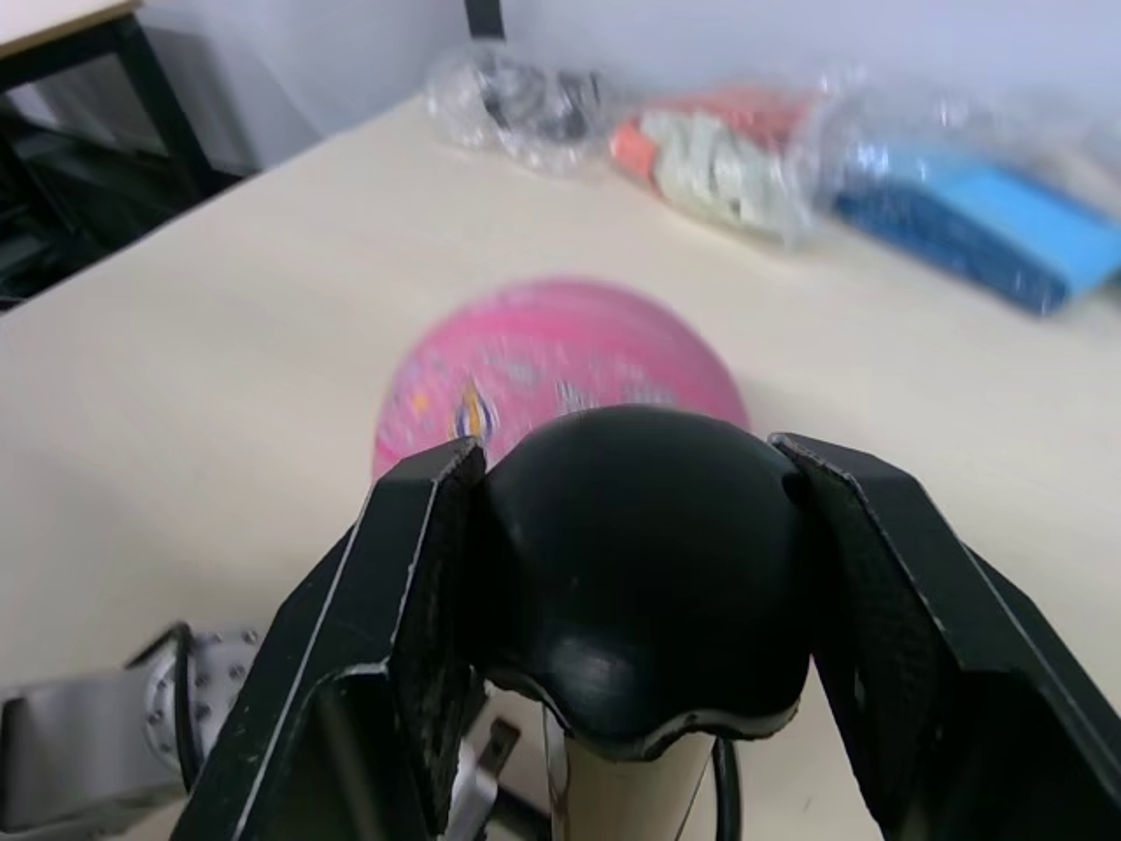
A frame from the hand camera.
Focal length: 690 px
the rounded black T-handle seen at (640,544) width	4 centimetres
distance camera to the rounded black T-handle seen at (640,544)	7 centimetres
